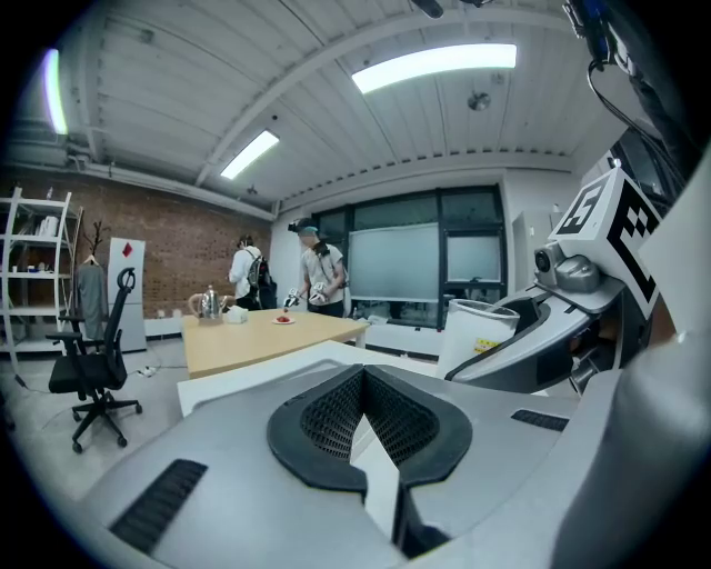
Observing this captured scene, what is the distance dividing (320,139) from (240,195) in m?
2.309

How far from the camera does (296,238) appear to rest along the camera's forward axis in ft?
10.578

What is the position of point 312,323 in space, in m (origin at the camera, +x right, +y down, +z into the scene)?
(-0.314, 0.273, 1.070)

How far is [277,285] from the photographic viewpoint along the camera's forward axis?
3464 millimetres

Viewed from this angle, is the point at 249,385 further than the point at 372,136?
No

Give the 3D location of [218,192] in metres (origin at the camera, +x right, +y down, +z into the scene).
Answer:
(-2.753, -1.750, 2.447)

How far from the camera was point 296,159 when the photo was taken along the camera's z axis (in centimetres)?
207.0

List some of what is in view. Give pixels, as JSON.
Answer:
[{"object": "cup", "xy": [477, 332]}]

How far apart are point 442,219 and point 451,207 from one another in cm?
25.7

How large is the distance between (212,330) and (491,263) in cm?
297.1

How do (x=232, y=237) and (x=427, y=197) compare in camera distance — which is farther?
(x=232, y=237)

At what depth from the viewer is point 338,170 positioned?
7.872 ft

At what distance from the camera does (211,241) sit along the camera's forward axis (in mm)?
2483

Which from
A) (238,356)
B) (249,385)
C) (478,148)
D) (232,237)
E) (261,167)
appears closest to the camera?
(249,385)

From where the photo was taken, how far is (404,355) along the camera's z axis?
2170 mm

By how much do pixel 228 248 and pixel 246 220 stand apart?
28.35 inches

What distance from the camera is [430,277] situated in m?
2.405

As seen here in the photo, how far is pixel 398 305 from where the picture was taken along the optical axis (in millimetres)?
2631
